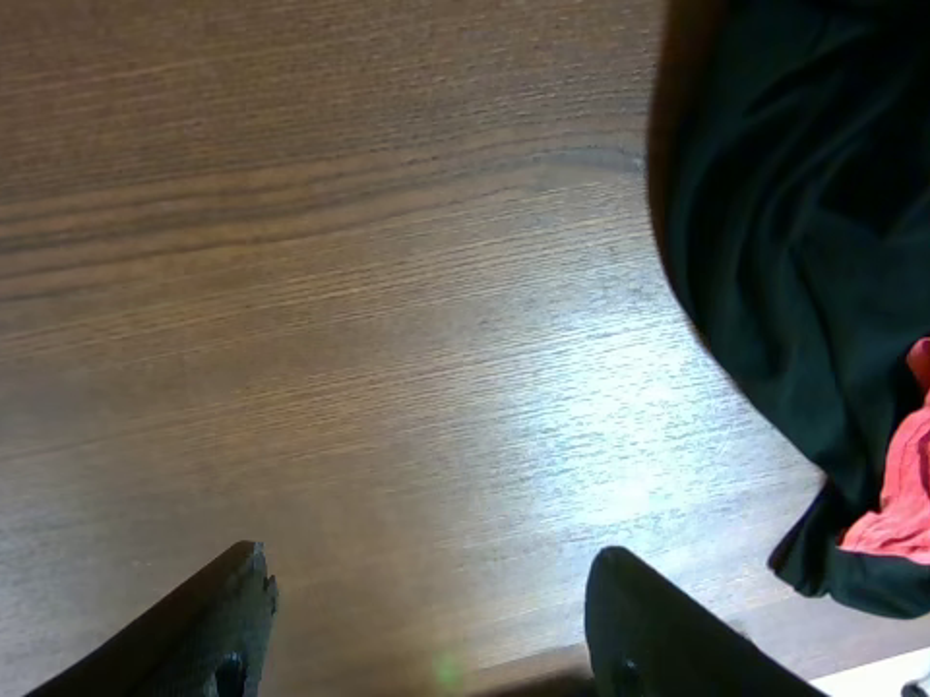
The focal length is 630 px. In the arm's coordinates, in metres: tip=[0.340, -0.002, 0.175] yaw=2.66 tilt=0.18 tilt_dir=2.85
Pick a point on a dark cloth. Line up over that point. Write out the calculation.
Dark cloth: pixel (865, 93)
Going straight down, the gripper lands at: (349, 263)
Offset right in the image ≈ 0.194 m
Offset up in the image ≈ 0.067 m
Image right, in the arm's axes = (cos(yaw), sin(yaw)) = (cos(2.66), sin(2.66)) = (-0.886, 0.463)
Image up, in the arm's axes = (-sin(yaw), cos(yaw)) = (-0.463, -0.886)
Move = offset right × image right + offset up × image up = 0.194 × (-0.886, 0.463) + 0.067 × (-0.463, -0.886) = (-0.203, 0.030) m
Target = tip + move = (0.340, -0.002) + (-0.203, 0.030) = (0.137, 0.028) m
Length of the move = √((-0.203)² + 0.030²) = 0.205 m
Lined up before the move (within 0.02 m)? 0.205 ≥ 0.02, so no
